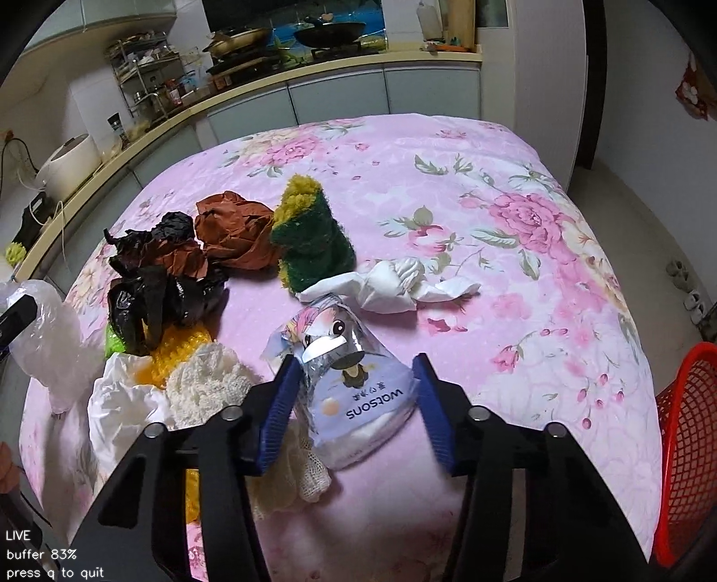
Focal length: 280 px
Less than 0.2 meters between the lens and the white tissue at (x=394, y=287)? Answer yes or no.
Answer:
yes
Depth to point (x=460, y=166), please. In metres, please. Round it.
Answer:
0.24 meters
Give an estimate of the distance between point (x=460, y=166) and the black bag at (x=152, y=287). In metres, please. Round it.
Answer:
0.27 meters
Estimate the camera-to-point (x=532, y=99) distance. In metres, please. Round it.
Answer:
0.58 meters
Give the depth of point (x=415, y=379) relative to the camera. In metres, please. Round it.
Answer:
0.11 meters
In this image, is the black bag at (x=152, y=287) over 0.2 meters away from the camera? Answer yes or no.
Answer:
no
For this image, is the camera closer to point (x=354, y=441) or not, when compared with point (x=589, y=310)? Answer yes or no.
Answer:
yes
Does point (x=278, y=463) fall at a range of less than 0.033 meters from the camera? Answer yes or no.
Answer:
no
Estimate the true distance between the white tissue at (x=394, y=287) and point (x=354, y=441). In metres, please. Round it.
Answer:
0.07 meters
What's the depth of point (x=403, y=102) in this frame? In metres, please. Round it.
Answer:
0.87 meters
